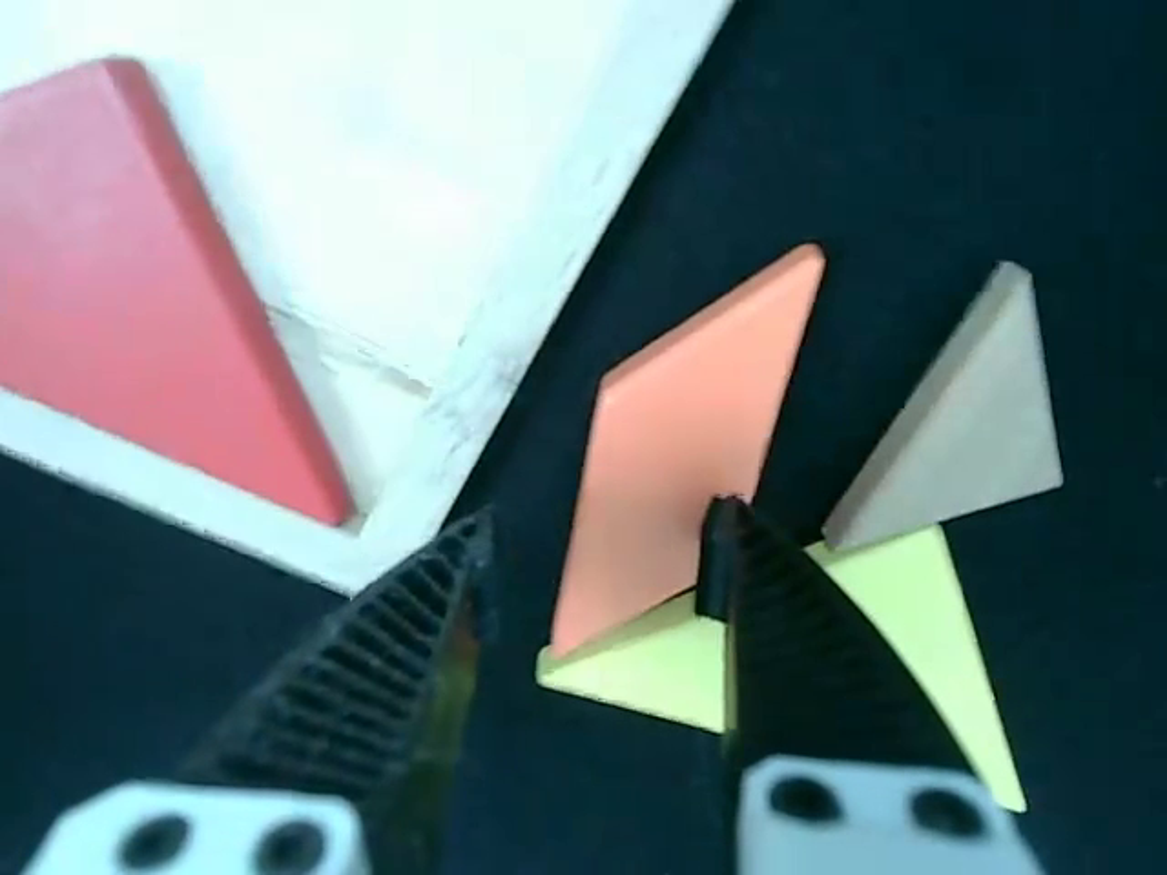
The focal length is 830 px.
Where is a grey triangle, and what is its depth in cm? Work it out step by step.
Pixel: (958, 418)
Edge pixels: (910, 397), (1049, 490)
Span in the image = √((1049 − 910)² + (490 − 397)²) = 167 px
Real span ≈ 2.7 cm
Distance = focal length × real span ÷ span in the image = 830 × 2.7 ÷ 167 = 13.4 cm
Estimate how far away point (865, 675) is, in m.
0.092
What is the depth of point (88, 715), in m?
0.157
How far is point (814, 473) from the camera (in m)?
0.137
